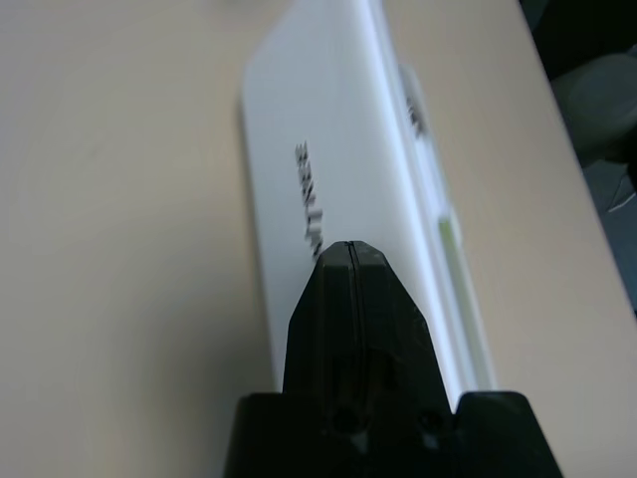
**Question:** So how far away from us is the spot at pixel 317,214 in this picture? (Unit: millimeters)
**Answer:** 142

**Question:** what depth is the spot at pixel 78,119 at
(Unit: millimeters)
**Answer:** 202

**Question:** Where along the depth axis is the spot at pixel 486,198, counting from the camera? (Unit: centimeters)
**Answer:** 19.6

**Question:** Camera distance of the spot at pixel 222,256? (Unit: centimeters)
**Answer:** 18.4

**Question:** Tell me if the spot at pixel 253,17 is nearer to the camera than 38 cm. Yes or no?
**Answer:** yes

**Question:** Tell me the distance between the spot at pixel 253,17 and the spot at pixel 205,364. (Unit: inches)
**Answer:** 7.4

